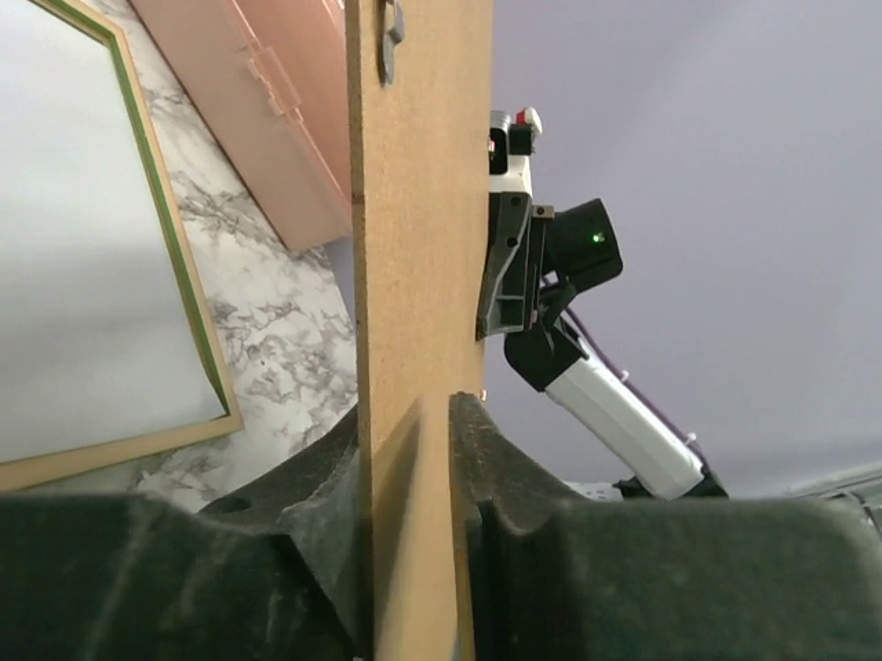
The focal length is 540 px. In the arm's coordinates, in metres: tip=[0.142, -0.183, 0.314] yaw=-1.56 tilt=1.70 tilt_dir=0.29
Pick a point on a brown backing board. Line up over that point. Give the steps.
Brown backing board: pixel (418, 131)
Spot straight below the gripper: left of the image
Gap right in the image ≈ -0.061 m (measured in the arm's xy plane; from this camera angle, the point appears right of the landing spot)
Gap up in the image ≈ 0.021 m
Image right, in the arm's axes = (cos(yaw), sin(yaw)) = (cos(-1.56), sin(-1.56)) = (0.011, -1.000)
Image up, in the arm's axes = (-sin(yaw), cos(yaw)) = (1.000, 0.011)
Move = gap right · image right + gap up · image up = -0.061 · (0.011, -1.000) + 0.021 · (1.000, 0.011) = (0.020, 0.061) m
Target = tip + move = (0.142, -0.183) + (0.020, 0.061) = (0.162, -0.122) m
Length of the move = √(0.020² + 0.061²) = 0.064 m
Already lined up (within 0.02 m)? 0.064 ≥ 0.02, so no
